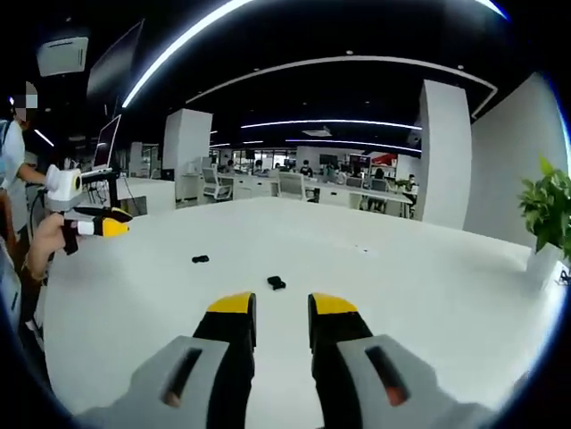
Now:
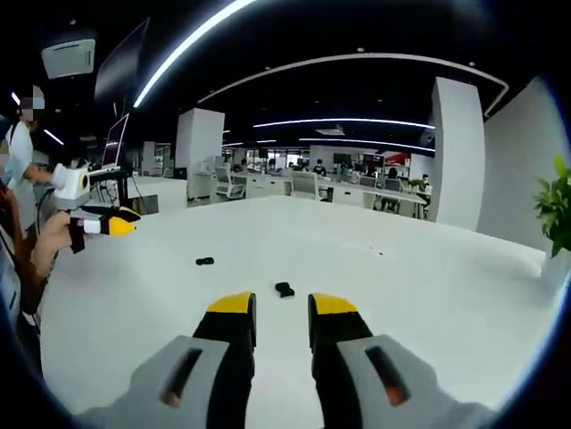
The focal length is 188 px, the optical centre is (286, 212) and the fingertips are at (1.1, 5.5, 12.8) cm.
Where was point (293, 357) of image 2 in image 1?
[293, 356]
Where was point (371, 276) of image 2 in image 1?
[361, 273]
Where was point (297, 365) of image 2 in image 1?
[296, 364]
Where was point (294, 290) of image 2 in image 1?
[285, 282]
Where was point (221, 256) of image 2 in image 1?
[215, 255]
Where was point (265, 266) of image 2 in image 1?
[257, 265]
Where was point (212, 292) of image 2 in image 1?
[210, 292]
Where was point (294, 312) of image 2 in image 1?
[292, 308]
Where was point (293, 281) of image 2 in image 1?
[284, 274]
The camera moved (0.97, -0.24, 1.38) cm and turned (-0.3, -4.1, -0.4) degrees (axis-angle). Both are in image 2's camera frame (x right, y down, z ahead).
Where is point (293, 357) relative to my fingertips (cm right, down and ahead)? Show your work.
Same point in image 1: (293, 356)
Lens distortion: too large to triangulate
Estimated depth ~ 14.6 cm
Right of the camera ~ 0.8 cm
Down from the camera ~ 14.4 cm
Offset = (right, down, depth) - fingertips = (0.8, 14.4, 14.6) - (1.1, 5.5, 12.8) = (-0.3, 8.9, 1.8) cm
Between the fingers? no
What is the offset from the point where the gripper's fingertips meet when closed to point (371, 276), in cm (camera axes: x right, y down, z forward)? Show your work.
Same point in image 1: (361, 273)
Lens distortion: too large to triangulate
Estimated depth ~ 30.4 cm
Right of the camera ~ 15.7 cm
Down from the camera ~ 11.7 cm
Offset = (right, down, depth) - fingertips = (15.7, 11.7, 30.4) - (1.1, 5.5, 12.8) = (14.6, 6.2, 17.6) cm
Between the fingers? no
